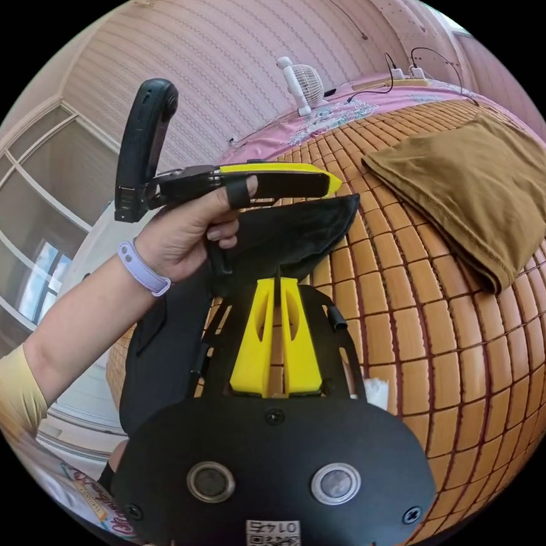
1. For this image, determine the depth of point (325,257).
0.204 m.
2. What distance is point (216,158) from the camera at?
1.658 m.
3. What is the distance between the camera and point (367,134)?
0.285 m.
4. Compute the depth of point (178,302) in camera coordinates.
0.390 m.
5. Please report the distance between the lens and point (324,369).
0.061 m.
